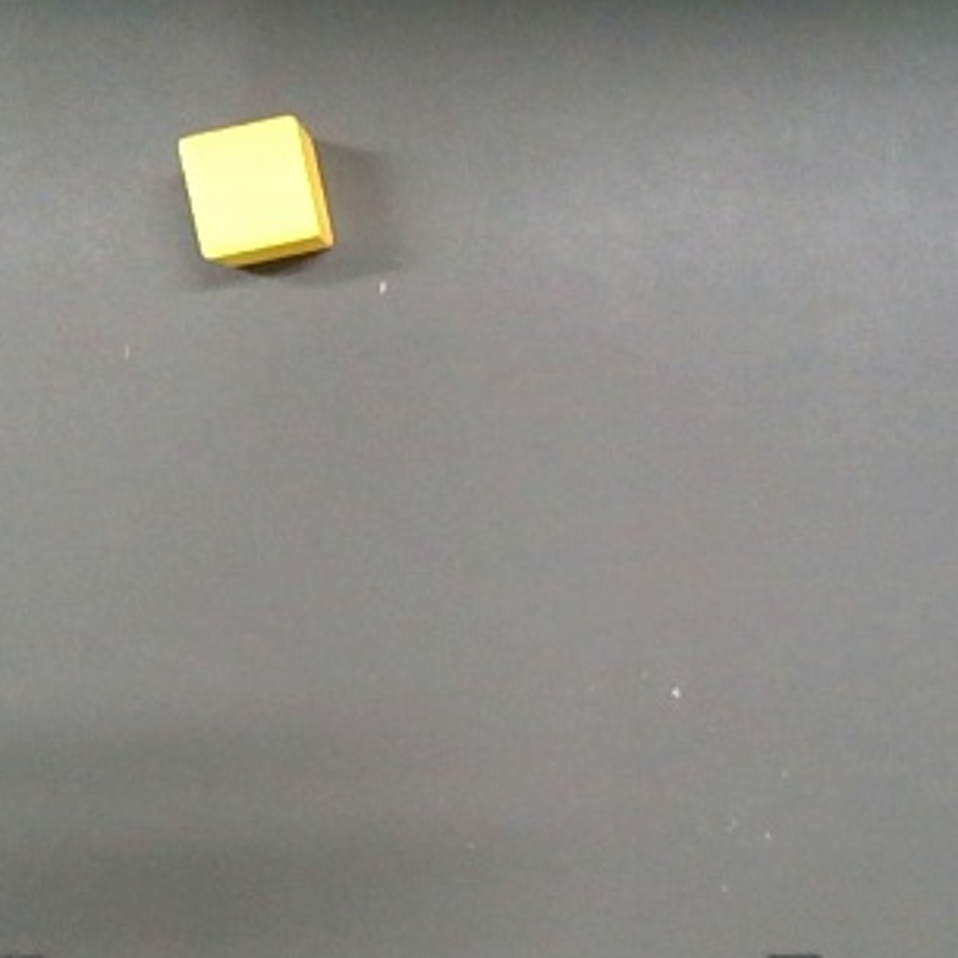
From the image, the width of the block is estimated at 5.3 cm.
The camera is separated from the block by 50.2 cm.
